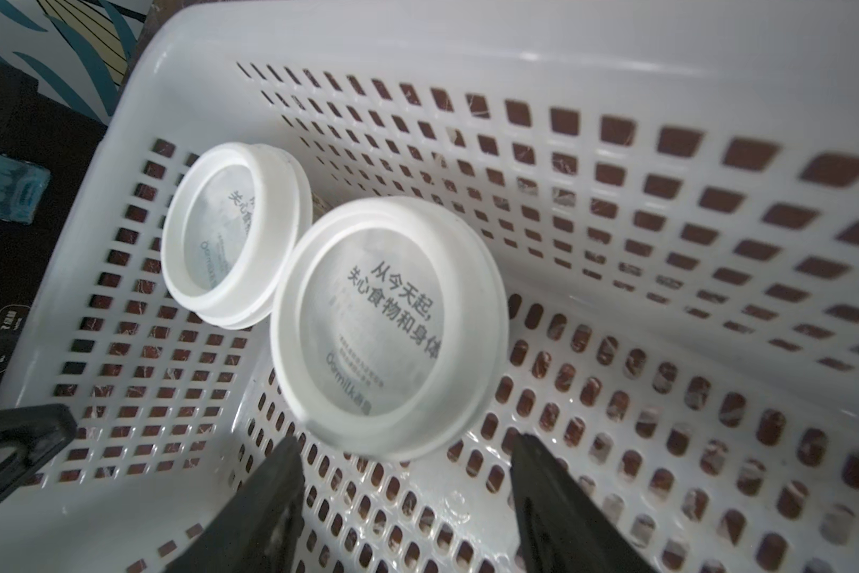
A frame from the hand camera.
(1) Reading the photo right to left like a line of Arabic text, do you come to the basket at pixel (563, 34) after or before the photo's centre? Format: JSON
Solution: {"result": "before"}
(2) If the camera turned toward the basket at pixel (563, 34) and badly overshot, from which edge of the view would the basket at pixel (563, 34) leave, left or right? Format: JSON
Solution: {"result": "left"}
